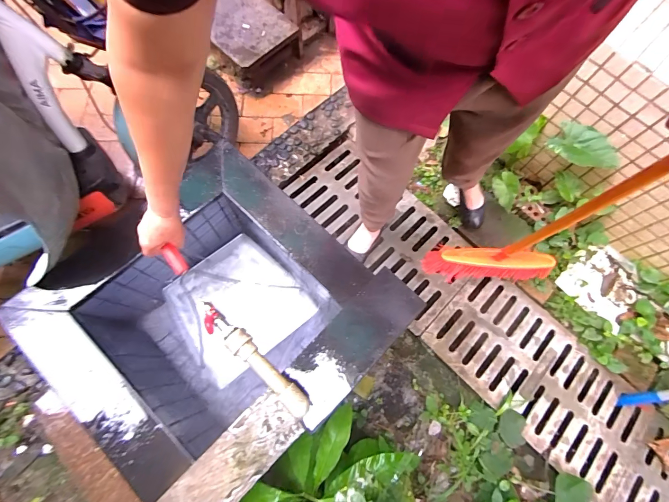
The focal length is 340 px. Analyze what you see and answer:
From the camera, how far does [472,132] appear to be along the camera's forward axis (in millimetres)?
659

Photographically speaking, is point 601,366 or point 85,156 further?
point 601,366

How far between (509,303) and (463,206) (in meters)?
0.360

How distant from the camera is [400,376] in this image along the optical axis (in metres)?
1.004

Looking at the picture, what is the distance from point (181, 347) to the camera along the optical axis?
1.011m

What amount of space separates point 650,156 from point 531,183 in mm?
349

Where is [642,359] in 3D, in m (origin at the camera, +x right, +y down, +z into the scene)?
(0.974, 0.343, 1.071)

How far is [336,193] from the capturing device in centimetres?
121.9

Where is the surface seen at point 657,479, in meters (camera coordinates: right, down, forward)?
(0.905, 0.640, 0.949)

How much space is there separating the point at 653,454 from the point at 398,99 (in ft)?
4.105

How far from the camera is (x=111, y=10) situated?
0.922 feet

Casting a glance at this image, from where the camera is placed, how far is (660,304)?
1.127m

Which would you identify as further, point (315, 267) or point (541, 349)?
point (541, 349)

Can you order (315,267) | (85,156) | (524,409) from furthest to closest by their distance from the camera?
(524,409)
(85,156)
(315,267)

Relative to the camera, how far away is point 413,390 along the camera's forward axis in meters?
0.989

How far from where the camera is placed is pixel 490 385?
101.5 centimetres

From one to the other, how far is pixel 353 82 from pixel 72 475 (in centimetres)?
118.8

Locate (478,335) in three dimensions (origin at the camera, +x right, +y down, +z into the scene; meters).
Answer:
(0.458, 0.268, 1.078)

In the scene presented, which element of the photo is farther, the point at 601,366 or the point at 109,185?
the point at 601,366

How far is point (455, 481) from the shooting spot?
0.887m

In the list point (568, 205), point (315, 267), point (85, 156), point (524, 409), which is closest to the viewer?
point (315, 267)

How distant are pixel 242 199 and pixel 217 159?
0.433ft

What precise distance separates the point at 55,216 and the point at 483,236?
1226 millimetres
